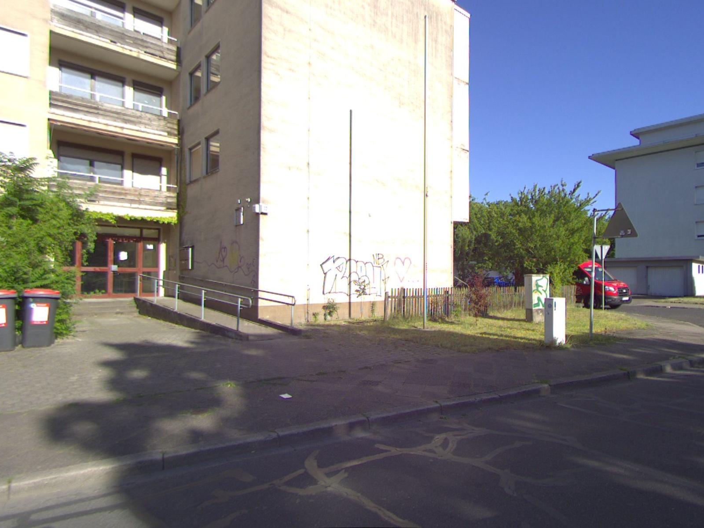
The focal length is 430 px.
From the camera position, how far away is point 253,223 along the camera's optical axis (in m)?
12.1

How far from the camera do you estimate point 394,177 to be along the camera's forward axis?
49.9ft

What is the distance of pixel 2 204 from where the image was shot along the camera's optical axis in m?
9.64

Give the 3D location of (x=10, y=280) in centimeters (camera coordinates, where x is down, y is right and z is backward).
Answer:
(30, -668, -884)

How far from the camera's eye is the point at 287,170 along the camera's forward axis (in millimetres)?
12461

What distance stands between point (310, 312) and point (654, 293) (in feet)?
90.1

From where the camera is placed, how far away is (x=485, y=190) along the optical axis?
57.3 metres

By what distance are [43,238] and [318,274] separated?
21.8ft

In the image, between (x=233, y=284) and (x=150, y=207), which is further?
(x=150, y=207)

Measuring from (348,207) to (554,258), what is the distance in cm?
1031

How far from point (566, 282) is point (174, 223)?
1647 cm

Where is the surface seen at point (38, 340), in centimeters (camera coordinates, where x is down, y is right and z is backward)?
(140, -593, -851)

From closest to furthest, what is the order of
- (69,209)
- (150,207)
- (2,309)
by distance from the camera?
(2,309) → (69,209) → (150,207)

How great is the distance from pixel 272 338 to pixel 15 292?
195 inches

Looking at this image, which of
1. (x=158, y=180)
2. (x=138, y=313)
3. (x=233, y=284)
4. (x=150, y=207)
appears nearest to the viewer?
(x=233, y=284)

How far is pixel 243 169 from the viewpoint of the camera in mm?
12580

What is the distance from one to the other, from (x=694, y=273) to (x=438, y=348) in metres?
32.2

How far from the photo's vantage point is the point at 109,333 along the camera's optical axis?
10287 mm

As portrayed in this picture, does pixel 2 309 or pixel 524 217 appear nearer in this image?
pixel 2 309

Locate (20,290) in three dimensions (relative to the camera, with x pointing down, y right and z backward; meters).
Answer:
(0.50, -6.48, -8.80)

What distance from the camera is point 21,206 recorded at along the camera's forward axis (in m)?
9.88

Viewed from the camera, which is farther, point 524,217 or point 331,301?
point 524,217

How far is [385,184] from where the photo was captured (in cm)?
1490
